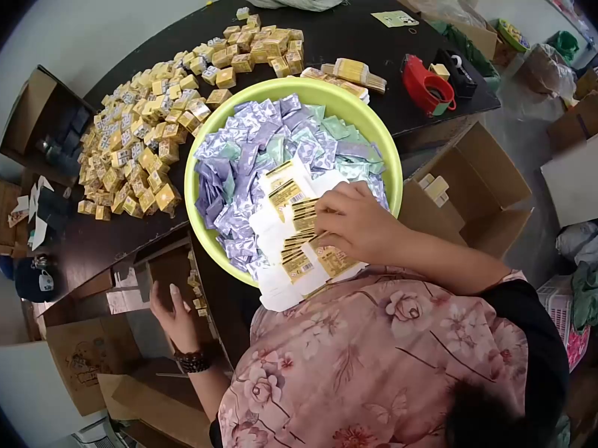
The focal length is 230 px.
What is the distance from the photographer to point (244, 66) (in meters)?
0.494

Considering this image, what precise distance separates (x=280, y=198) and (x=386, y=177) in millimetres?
175

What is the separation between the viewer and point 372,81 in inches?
16.83

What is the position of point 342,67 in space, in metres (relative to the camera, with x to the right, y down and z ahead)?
(0.091, -0.336, 0.400)

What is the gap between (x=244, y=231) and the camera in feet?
1.171

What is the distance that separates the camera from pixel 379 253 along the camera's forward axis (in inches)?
9.47

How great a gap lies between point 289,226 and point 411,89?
43.7 centimetres

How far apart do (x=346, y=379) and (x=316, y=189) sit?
247 mm

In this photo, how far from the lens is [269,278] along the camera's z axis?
351mm

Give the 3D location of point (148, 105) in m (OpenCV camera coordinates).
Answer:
(-0.400, -0.317, 0.450)

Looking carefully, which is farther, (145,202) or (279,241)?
(145,202)

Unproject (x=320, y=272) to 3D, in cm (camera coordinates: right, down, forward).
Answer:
(3.2, 7.4, 34.1)

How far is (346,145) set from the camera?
35.8 cm

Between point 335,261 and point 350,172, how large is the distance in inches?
5.44

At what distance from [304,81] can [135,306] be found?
5.104 feet

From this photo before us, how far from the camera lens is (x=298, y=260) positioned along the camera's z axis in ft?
1.093

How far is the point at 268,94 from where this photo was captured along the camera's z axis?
0.342 meters

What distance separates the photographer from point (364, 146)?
35.6 cm

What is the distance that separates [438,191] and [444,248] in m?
0.852

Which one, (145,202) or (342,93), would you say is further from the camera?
(145,202)
